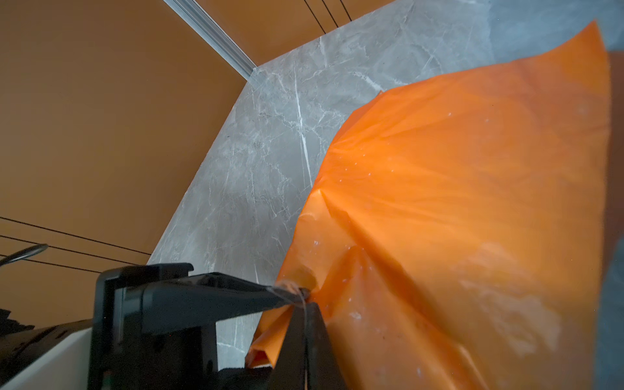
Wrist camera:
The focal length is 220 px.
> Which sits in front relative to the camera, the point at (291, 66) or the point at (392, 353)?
The point at (392, 353) is nearer the lens.
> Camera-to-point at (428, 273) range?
Looks like 3.4 inches.
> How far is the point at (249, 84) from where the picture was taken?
Depth: 25.6 inches.
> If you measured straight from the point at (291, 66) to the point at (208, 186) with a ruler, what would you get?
The distance is about 12.7 inches.
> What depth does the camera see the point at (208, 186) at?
About 20.7 inches from the camera.
